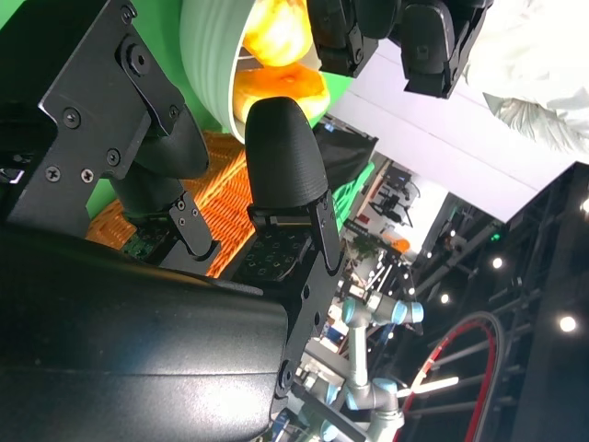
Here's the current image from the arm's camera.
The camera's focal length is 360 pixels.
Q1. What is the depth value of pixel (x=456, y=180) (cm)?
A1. 246.7 cm.

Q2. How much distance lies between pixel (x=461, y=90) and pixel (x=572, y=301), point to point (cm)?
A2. 255.3 cm.

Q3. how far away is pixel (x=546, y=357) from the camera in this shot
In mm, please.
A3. 3227 mm.

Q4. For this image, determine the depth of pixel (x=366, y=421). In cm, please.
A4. 167.8 cm.

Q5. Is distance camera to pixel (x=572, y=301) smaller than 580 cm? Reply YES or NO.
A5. YES.

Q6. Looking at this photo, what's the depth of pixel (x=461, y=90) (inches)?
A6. 82.5 in.

